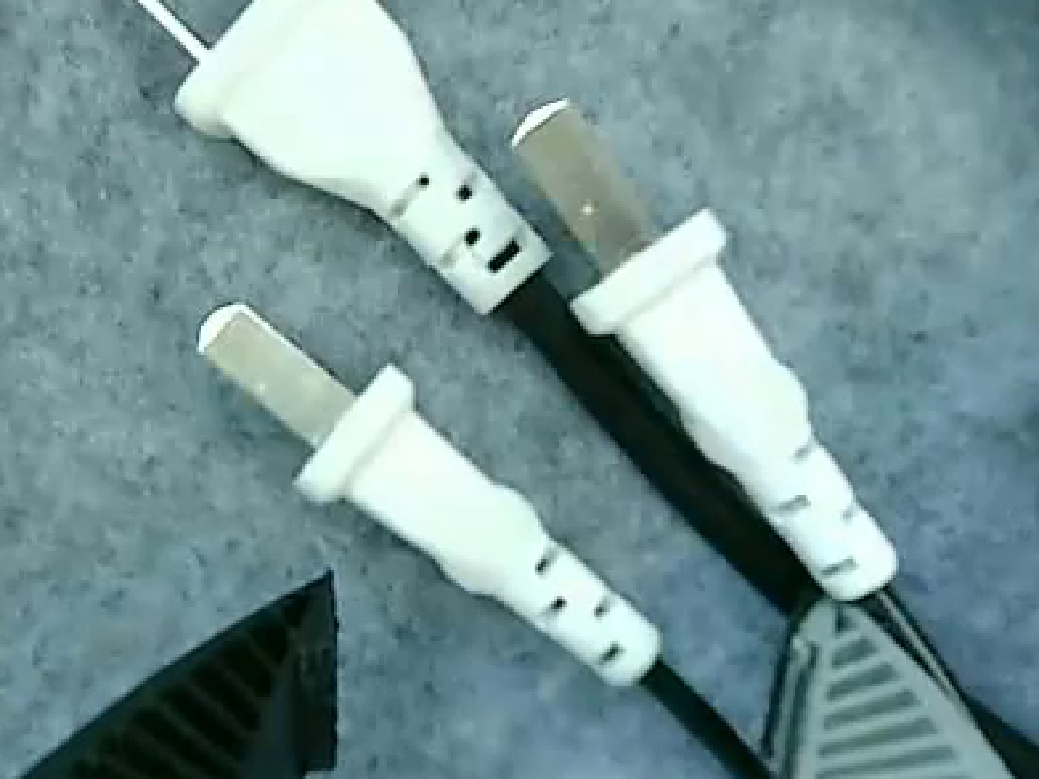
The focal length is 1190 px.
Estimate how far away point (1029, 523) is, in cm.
11.8
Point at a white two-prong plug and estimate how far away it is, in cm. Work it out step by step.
Pixel: (314, 80)
Edge pixels: (250, 149), (409, 48)
Span in the image = sqrt((409 - 250)^2 + (149 - 48)^2) = 188 px
Actual span: about 1.9 cm
Depth = focal length * actual span / span in the image = 1190 * 1.9 / 188 = 12.0 cm
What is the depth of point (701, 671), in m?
0.12
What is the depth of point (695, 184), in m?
0.12
